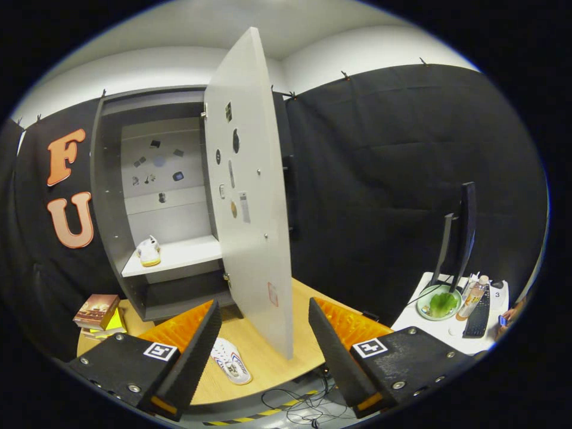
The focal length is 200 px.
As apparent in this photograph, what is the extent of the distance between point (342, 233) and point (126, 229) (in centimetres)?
103.4

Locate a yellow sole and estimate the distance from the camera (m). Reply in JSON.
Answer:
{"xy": [149, 251], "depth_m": 0.448}

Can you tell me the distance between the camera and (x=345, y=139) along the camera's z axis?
932 mm

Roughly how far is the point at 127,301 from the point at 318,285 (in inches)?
45.54

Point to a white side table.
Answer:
(432, 325)

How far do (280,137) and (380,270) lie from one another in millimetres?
1062

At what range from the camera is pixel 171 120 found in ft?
1.975

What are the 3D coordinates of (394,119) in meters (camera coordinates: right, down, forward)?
(0.513, -0.504, 0.700)

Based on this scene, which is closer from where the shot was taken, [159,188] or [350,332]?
[350,332]

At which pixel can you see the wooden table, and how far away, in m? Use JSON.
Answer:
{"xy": [266, 357], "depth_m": 0.390}

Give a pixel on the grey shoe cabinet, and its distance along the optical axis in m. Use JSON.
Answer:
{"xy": [111, 196], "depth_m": 0.422}

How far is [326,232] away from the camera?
1143mm

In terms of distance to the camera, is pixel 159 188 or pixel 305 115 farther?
pixel 305 115

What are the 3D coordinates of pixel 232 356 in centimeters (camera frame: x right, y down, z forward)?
(-12.7, 42.5, 36.7)

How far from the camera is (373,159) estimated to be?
0.846m

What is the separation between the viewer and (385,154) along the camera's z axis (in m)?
0.791

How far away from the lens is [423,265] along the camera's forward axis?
71.8 centimetres

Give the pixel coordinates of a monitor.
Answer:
(460, 235)

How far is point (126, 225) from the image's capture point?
1.758ft

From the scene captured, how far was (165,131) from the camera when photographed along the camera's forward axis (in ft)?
1.981

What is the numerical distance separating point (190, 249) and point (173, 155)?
0.432m

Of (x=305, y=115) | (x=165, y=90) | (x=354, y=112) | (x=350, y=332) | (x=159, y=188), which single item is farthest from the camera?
(x=305, y=115)

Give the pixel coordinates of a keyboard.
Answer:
(478, 316)
